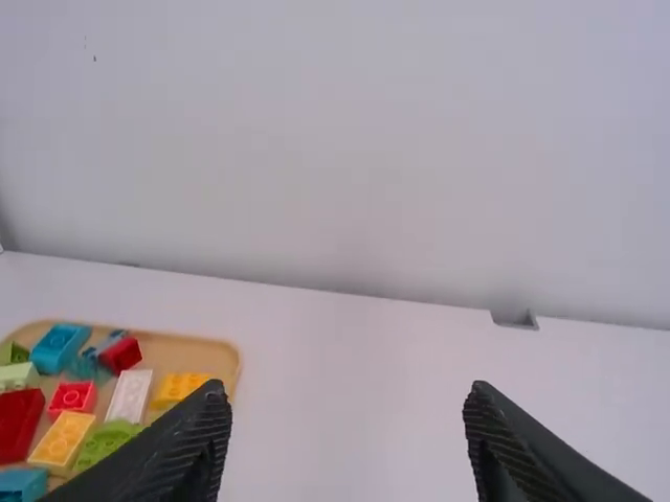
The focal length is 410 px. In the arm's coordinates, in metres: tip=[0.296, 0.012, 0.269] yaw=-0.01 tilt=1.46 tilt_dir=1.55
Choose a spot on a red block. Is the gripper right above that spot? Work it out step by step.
Red block: at (71, 396)
Spot straight below the gripper: below the picture
Error right in the picture ≈ -0.244 m
Error up in the picture ≈ 0.200 m
Picture right, in the arm's axes = (cos(yaw), sin(yaw)) = (cos(-0.01), sin(-0.01)) = (1.000, -0.010)
Picture up, in the arm's axes = (-sin(yaw), cos(yaw)) = (0.010, 1.000)
Move = error right × picture right + error up × picture up = -0.244 × (1.000, -0.010) + 0.200 × (0.010, 1.000) = (-0.242, 0.202) m
New position = tip + move = (0.296, 0.012) + (-0.242, 0.202) = (0.054, 0.214) m
Length of the move = √((-0.242)² + 0.202²) = 0.315 m
Lined up (within 0.02 m)? 0.315 ≥ 0.02, so no
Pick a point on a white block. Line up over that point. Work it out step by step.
White block: at (129, 396)
Spot straight below the gripper: below the picture
Error right in the picture ≈ -0.192 m
Error up in the picture ≈ 0.207 m
Picture right, in the arm's axes = (cos(yaw), sin(yaw)) = (cos(-0.01), sin(-0.01)) = (1.000, -0.010)
Picture up, in the arm's axes = (-sin(yaw), cos(yaw)) = (0.010, 1.000)
Move = error right × picture right + error up × picture up = -0.192 × (1.000, -0.010) + 0.207 × (0.010, 1.000) = (-0.190, 0.209) m
New position = tip + move = (0.296, 0.012) + (-0.190, 0.209) = (0.106, 0.221) m
Length of the move = √((-0.190)² + 0.209²) = 0.282 m
Lined up before moving (within 0.02 m)? 0.282 ≥ 0.02, so no
